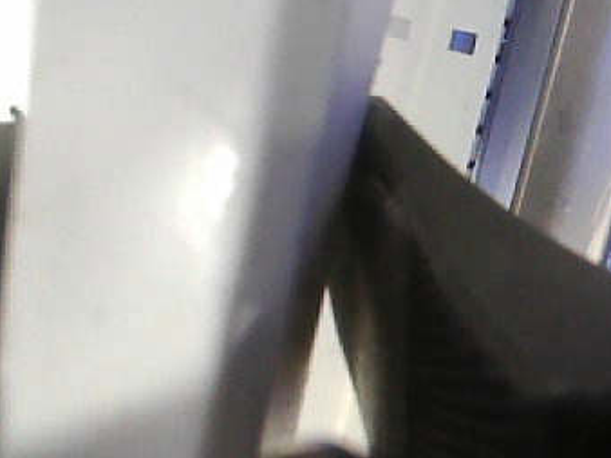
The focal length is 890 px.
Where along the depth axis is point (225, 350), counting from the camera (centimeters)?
Point (225, 350) sits about 8.6 centimeters away.

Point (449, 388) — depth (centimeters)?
7.6 centimeters.

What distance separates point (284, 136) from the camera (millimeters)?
Depth: 85 millimeters.

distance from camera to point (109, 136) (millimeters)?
It's roughly 84 millimeters from the lens.

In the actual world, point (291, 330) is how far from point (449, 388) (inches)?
1.0 inches or so.

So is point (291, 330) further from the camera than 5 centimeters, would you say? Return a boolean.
true

